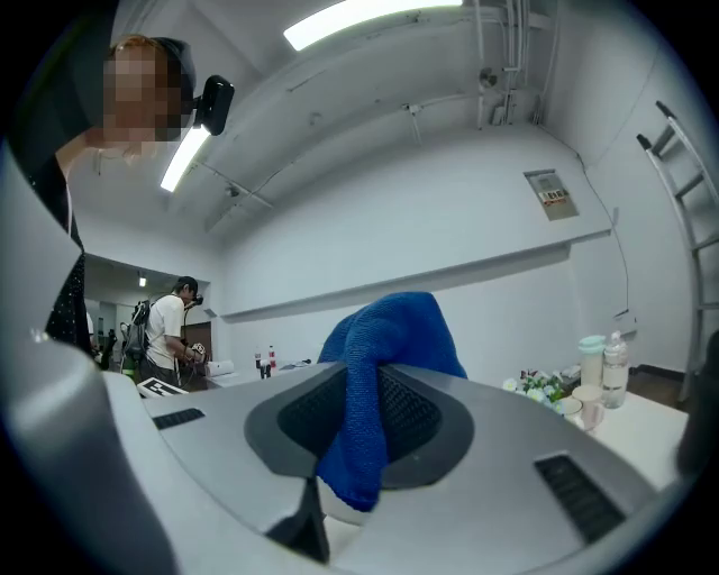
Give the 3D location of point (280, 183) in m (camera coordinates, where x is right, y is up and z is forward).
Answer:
(-1.192, 1.455, 2.167)

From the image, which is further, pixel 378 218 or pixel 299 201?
pixel 299 201

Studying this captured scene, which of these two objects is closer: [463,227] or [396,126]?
[463,227]

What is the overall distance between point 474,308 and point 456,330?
247mm

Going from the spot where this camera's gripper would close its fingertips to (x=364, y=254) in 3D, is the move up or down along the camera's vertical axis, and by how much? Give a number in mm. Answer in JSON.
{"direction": "up", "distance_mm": 330}

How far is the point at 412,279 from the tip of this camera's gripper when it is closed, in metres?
1.53

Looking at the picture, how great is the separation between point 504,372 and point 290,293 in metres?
2.37

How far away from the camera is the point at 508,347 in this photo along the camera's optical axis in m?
1.11

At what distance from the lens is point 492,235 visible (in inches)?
47.44

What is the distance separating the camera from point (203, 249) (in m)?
2.70

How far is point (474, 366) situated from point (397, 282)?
3.387 ft

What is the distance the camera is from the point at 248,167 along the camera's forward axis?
1925 millimetres

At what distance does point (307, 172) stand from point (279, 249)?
1.16 m

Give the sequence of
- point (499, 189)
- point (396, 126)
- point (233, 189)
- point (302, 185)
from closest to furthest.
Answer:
point (499, 189) → point (396, 126) → point (233, 189) → point (302, 185)

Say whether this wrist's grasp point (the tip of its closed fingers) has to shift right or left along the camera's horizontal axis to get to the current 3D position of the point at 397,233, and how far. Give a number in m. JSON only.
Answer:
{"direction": "right", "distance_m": 0.349}

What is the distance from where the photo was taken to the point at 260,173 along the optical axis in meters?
2.07

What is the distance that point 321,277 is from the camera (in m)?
1.84

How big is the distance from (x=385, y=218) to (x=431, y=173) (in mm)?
695

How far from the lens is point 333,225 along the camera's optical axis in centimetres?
190.3

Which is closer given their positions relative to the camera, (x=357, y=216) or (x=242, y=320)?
(x=357, y=216)

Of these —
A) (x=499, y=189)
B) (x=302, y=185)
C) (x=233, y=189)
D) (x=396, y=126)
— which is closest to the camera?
(x=499, y=189)

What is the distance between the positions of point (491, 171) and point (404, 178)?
0.90 meters

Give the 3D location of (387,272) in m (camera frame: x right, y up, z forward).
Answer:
(0.237, 0.090, 1.542)

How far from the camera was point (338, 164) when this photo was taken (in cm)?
202.3

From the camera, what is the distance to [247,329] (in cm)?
247.1

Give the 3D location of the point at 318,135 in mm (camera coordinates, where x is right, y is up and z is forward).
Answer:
(-523, 1801, 1670)

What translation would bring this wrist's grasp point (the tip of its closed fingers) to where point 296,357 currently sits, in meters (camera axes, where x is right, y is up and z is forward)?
(-0.816, -0.902, 1.863)
